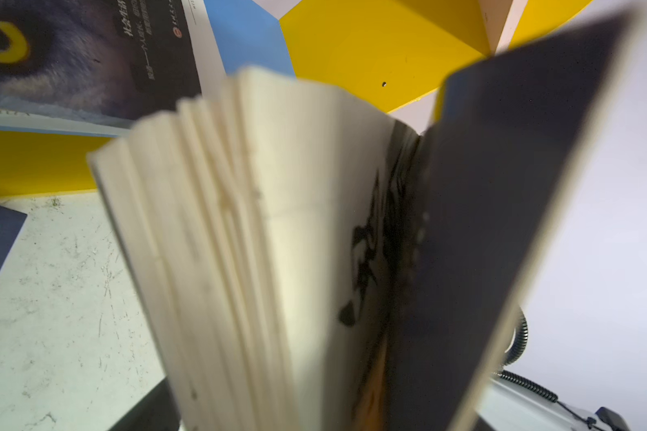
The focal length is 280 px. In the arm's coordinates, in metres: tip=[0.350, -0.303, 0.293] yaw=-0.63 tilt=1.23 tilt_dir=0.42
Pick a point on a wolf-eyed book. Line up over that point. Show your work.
Wolf-eyed book: at (60, 58)
Spot straight below the gripper: (39, 397)
Offset right in the picture ~ -0.091 m (measured parallel to the ground, though from here the point appears right of the landing spot)
Offset up in the picture ~ 0.129 m
Picture right, in the arm's axes = (cos(yaw), sin(yaw)) = (cos(-0.63), sin(-0.63)) = (0.808, -0.589)
Picture up, in the arm's axes = (-sin(yaw), cos(yaw)) = (0.589, 0.808)
Move = offset right * picture right + offset up * picture up = -0.091 * (0.808, -0.589) + 0.129 * (0.589, 0.808) = (0.002, 0.158) m
Target = tip + move = (0.350, -0.303) + (0.002, 0.158) = (0.352, -0.145) m
Distance to move = sqrt(0.002**2 + 0.158**2) = 0.158 m
Lined up already (within 0.02 m)? 0.158 >= 0.02, so no
